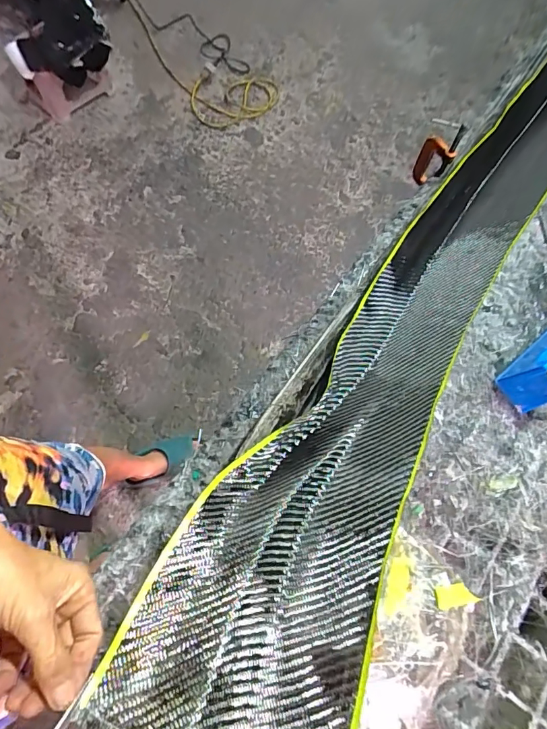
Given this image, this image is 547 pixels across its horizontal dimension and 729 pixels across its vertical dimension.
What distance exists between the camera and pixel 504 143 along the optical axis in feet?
2.261

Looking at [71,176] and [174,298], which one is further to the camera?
[71,176]

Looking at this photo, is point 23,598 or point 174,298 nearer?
point 23,598

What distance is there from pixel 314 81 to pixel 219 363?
48.06 inches

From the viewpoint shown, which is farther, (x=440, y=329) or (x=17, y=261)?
(x=17, y=261)

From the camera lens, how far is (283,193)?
165.2cm

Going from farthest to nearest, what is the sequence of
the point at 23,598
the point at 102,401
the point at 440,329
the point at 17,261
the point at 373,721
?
the point at 17,261 → the point at 102,401 → the point at 440,329 → the point at 373,721 → the point at 23,598

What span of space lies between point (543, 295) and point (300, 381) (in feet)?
1.433

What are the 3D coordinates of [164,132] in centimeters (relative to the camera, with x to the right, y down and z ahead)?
(-43.6, -92.5, 179.7)

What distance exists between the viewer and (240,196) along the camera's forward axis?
5.417ft

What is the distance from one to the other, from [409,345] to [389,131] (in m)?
1.481

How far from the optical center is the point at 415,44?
6.233 feet

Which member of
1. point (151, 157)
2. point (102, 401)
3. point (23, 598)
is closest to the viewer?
point (23, 598)

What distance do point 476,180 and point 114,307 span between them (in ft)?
3.850

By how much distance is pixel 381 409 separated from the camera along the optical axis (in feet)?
1.625

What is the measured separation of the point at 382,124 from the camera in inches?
68.77

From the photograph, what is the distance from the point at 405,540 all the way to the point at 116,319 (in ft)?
4.142

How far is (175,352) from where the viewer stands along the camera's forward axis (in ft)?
4.737

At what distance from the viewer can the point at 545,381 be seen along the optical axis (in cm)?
55.4

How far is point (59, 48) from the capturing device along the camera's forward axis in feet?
5.314

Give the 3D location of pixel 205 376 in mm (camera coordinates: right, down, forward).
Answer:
(-211, 39, 1406)

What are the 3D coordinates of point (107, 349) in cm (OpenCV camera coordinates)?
(-53.2, -4.9, 144.3)

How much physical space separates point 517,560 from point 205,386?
100.6cm
